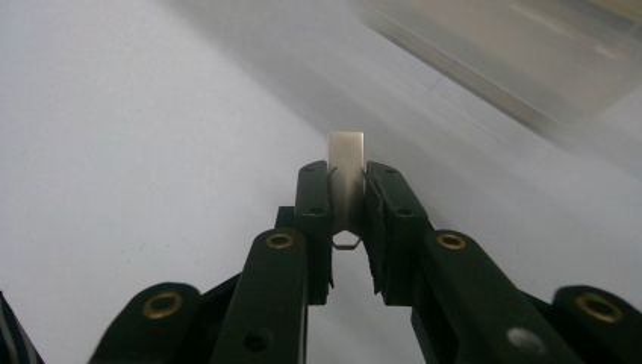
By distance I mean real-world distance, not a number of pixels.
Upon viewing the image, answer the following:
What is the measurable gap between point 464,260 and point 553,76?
0.149 m

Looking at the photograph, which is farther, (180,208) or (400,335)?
(180,208)

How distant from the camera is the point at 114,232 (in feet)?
0.519

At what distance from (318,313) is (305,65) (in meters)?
0.127

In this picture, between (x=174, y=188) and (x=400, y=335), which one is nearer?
(x=400, y=335)

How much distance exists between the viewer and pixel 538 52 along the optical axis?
170 mm

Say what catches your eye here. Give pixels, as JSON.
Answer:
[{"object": "clear drawer", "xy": [523, 61]}]

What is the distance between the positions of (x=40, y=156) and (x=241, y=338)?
0.632ft

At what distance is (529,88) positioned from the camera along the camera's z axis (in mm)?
164

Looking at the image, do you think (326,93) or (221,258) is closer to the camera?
(221,258)

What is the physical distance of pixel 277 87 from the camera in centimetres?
17.8

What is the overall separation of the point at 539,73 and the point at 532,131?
0.034 m

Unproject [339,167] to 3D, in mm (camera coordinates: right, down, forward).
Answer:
(6, -5, 97)

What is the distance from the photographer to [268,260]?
0.067m

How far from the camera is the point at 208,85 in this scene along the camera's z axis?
0.183 meters

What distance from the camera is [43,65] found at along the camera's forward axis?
19.9 cm

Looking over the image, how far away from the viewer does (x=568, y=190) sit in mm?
146

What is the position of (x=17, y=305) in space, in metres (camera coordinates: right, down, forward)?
(-0.139, 0.056, 0.150)
